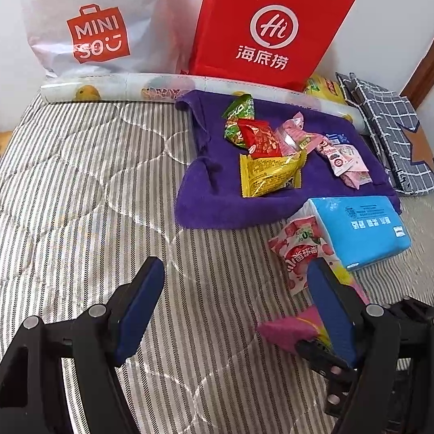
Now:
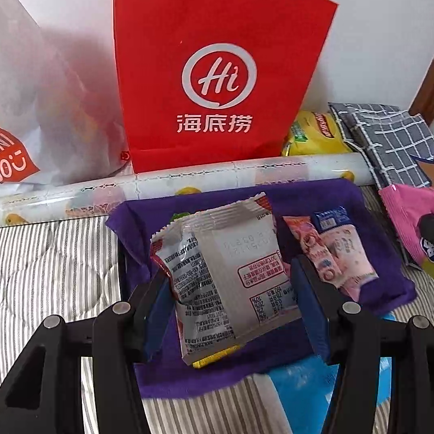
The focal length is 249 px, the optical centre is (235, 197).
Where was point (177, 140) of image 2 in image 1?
[233, 64]
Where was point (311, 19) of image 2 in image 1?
[337, 5]
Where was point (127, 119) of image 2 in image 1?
[204, 39]
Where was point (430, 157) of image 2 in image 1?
[412, 127]
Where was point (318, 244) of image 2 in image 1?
[329, 145]
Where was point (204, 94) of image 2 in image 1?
[262, 35]
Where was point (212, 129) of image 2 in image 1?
[259, 61]
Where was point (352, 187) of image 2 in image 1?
[352, 126]
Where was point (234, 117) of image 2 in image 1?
[276, 56]
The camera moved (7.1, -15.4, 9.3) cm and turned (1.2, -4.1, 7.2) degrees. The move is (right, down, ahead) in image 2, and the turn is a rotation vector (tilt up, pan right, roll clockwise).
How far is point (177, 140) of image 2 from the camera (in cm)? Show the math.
Same point in image 1: (233, 64)
Lens distortion: too large to triangulate
Depth by eye ≈ 31.2 cm
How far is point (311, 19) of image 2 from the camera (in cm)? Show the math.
Same point in image 1: (337, 5)
Lens distortion: too large to triangulate
Depth by eye ≈ 20.3 cm
